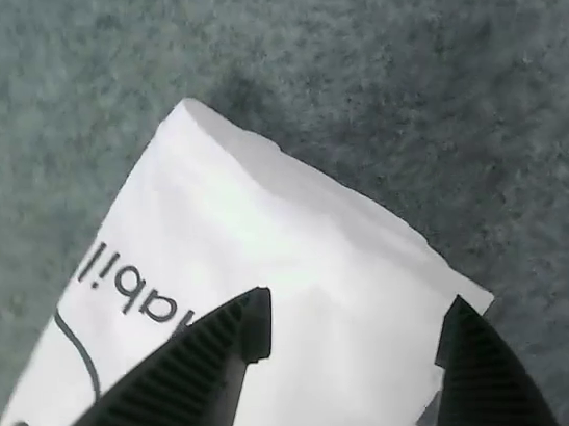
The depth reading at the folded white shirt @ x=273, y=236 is 18.9 centimeters.
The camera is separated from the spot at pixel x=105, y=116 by 20.9 centimeters.
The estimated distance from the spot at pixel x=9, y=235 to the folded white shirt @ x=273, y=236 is 12.1 centimeters.
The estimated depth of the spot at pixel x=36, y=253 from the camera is 21.4 centimeters.
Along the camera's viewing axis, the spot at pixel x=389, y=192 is 19.5 centimeters out.
